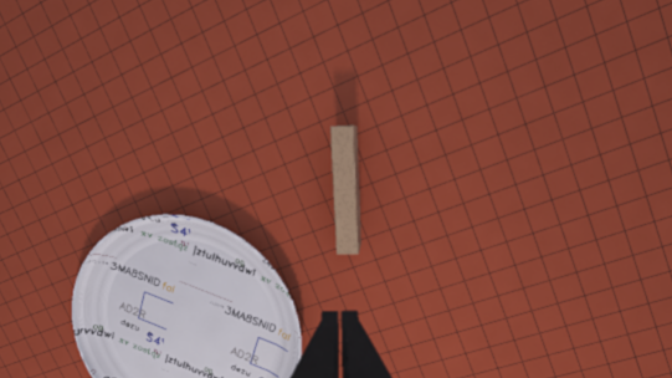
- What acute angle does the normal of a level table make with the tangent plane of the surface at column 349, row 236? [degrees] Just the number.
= 89
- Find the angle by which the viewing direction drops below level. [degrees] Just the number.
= 78
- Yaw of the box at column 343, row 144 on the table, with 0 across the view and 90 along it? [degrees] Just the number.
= 87
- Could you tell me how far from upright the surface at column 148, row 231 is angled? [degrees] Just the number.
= 71
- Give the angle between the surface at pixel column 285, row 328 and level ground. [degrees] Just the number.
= 16
